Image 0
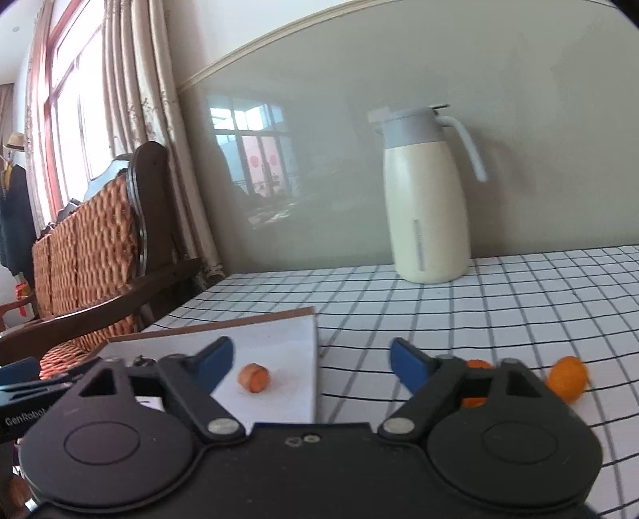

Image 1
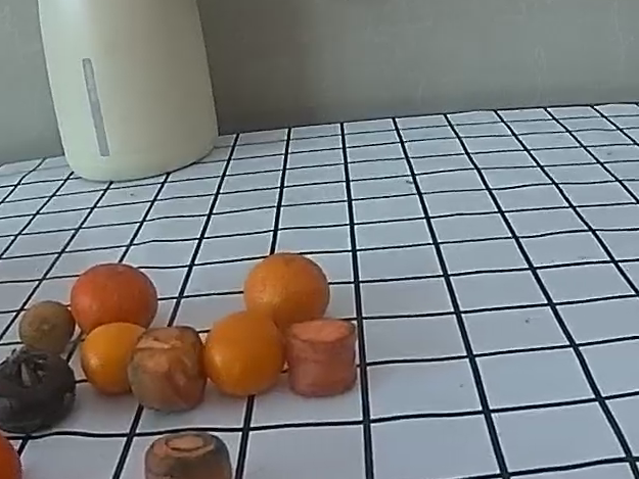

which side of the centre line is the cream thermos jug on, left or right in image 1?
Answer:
left
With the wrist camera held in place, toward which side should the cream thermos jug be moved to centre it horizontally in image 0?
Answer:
left
